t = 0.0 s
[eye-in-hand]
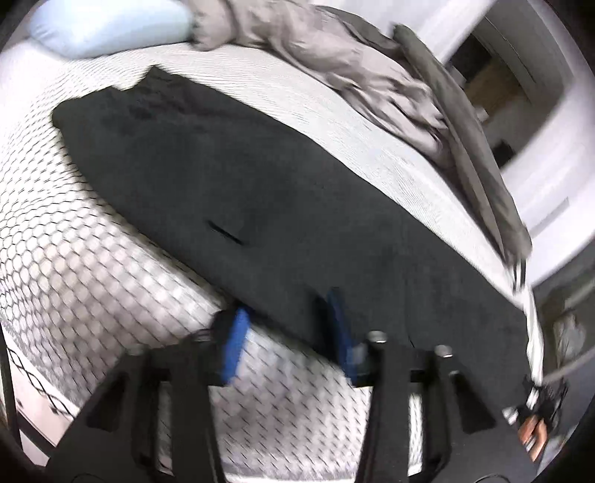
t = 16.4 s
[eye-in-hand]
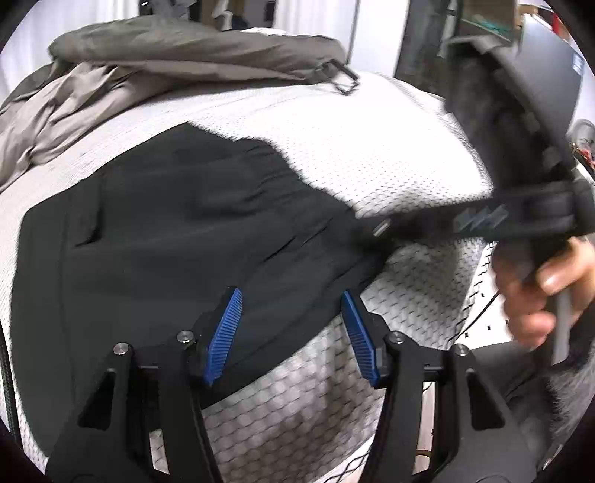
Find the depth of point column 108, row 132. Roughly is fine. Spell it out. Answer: thirty-eight centimetres
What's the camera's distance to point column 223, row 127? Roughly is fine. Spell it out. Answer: thirty-six centimetres
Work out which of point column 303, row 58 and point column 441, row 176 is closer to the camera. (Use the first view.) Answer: point column 303, row 58
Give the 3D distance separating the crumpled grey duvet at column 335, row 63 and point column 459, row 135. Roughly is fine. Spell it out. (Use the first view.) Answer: forty-six centimetres
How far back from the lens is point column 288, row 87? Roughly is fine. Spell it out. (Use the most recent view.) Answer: fifty-four centimetres
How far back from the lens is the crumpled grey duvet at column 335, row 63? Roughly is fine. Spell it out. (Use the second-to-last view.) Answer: fifty-five centimetres
